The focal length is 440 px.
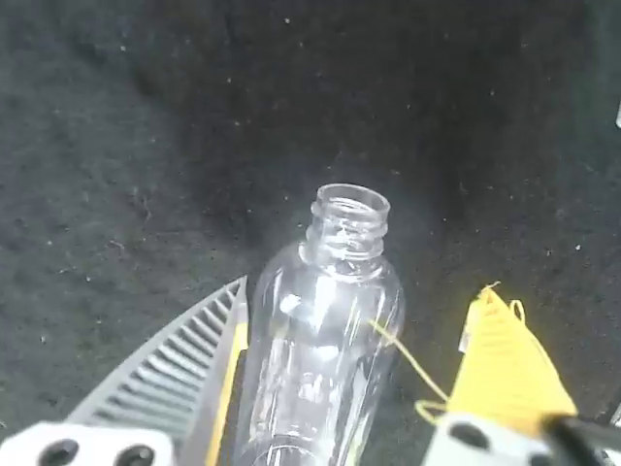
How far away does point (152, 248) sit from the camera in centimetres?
13.0

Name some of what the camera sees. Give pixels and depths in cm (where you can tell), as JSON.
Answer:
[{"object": "capless bottle", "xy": [330, 331]}, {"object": "black desk", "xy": [147, 116], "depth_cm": 11.3}]

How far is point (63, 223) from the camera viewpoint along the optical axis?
0.408ft

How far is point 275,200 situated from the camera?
12.7 centimetres

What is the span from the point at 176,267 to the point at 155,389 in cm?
5.2

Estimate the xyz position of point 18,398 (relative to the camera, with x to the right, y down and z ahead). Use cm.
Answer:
(-9.6, 5.9, 15.1)

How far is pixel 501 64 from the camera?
11.6cm

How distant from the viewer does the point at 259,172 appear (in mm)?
123

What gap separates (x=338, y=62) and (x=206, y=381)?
0.081 m

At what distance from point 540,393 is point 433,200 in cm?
6.2

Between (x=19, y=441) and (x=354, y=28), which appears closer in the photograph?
(x=19, y=441)

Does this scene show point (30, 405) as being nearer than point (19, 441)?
No

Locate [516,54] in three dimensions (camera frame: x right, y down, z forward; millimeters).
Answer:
(57, -45, 115)

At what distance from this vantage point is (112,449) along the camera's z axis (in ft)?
0.226

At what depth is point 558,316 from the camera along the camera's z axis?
0.157 m

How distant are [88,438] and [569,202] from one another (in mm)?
140

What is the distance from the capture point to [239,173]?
12.2 cm
